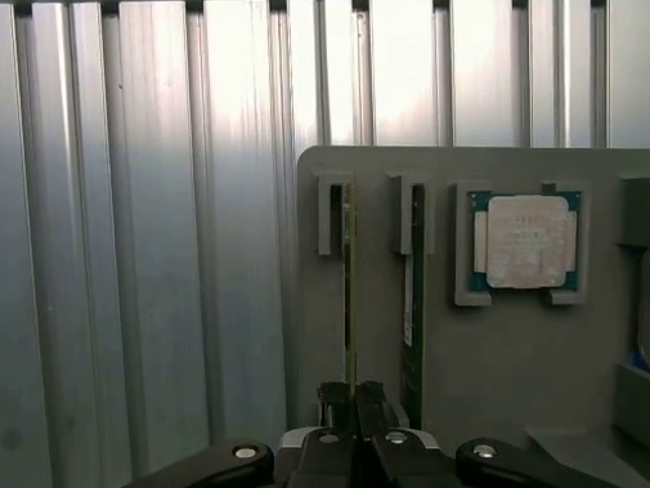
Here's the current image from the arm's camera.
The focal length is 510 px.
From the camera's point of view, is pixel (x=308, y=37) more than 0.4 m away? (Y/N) N
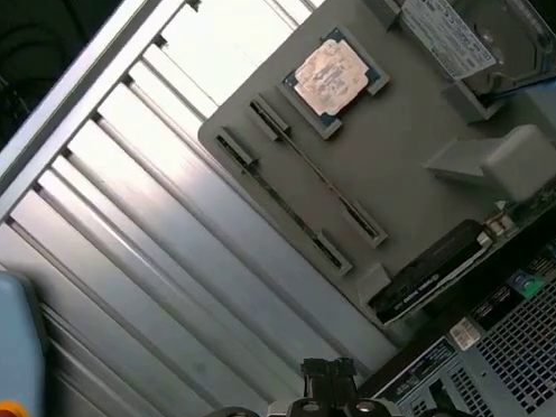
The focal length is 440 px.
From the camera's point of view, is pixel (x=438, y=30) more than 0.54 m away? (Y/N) N
